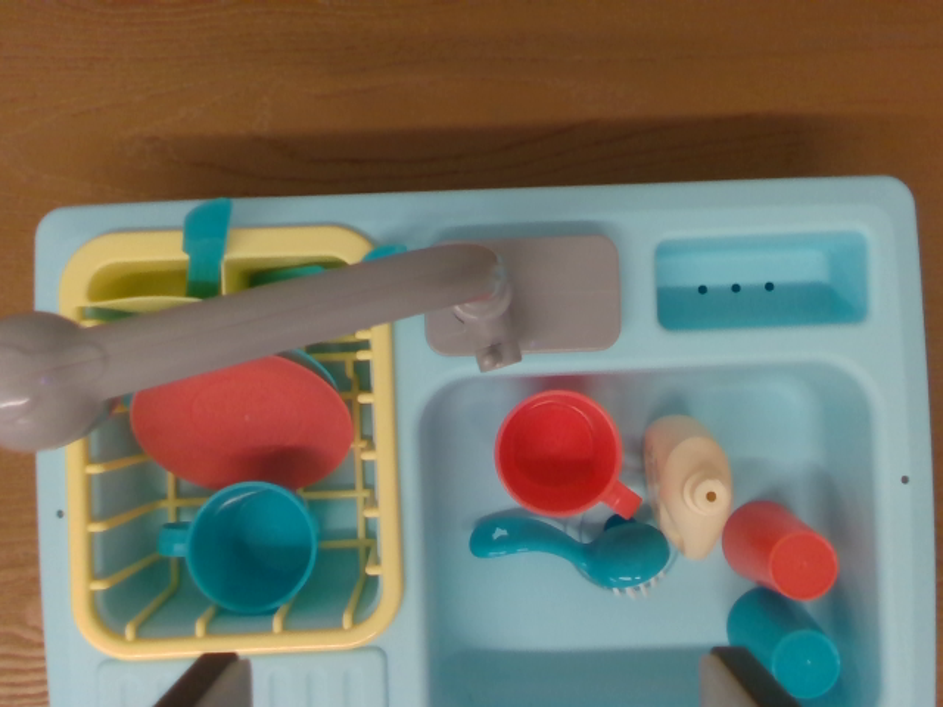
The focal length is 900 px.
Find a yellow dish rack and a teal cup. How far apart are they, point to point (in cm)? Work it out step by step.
Yellow dish rack: pixel (139, 607), depth ≈ 41.1 cm
Teal cup: pixel (246, 545), depth ≈ 44.7 cm
Gap in the image plane ≈ 4.4 cm
Depth gap = 44.7 - 41.1 = 3.6 cm
Total distance = √(gap in the image plane² + depth gap²) = √(4.4² + 3.6²) = 5.7 cm
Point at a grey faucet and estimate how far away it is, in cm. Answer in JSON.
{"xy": [64, 368], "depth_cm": 20.1}
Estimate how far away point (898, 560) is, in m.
0.400
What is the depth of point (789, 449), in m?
0.456
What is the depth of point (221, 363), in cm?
21.2
